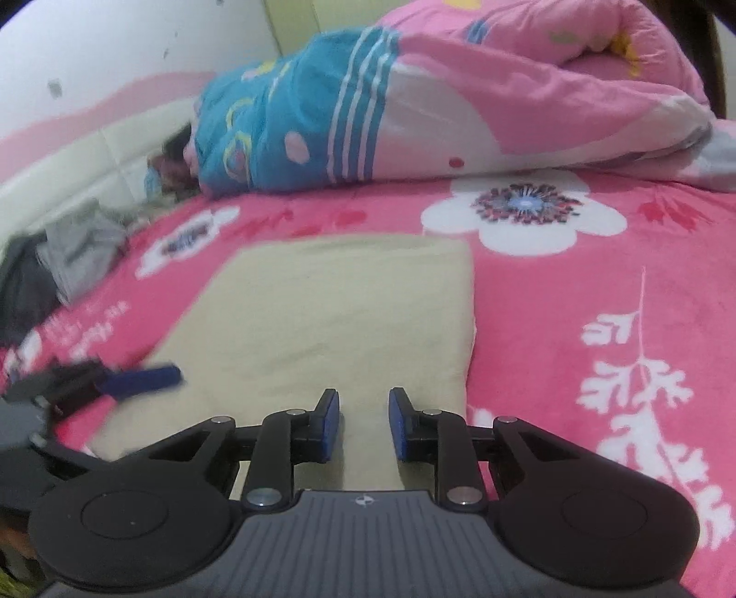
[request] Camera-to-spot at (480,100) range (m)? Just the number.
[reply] 0.341
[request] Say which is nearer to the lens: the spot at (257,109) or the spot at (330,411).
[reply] spot at (330,411)
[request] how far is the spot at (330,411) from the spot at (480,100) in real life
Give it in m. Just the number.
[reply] 0.402
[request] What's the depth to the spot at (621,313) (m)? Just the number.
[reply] 0.191
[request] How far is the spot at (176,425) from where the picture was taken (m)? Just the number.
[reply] 0.153
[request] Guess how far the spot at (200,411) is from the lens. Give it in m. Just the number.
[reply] 0.158
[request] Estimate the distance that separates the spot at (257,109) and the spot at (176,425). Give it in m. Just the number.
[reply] 0.698
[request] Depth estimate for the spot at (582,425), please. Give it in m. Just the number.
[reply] 0.139
